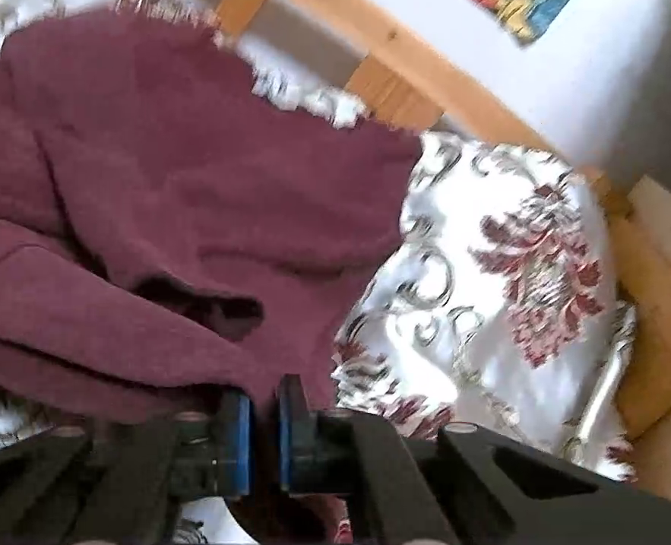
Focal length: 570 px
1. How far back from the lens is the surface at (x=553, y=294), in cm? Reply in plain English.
The distance from the camera to the surface at (x=553, y=294) is 48.7 cm.
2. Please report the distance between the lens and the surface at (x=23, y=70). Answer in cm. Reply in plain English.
From where the picture was taken, the surface at (x=23, y=70) is about 34.9 cm away.
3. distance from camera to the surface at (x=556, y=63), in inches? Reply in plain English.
Along the camera's viewing axis, the surface at (x=556, y=63) is 27.2 in out.
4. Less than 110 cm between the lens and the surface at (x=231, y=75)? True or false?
true
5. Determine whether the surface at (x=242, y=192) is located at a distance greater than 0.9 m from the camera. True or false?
false
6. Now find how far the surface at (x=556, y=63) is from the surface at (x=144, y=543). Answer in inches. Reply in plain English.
The segment joining the surface at (x=144, y=543) and the surface at (x=556, y=63) has a length of 30.7 in.
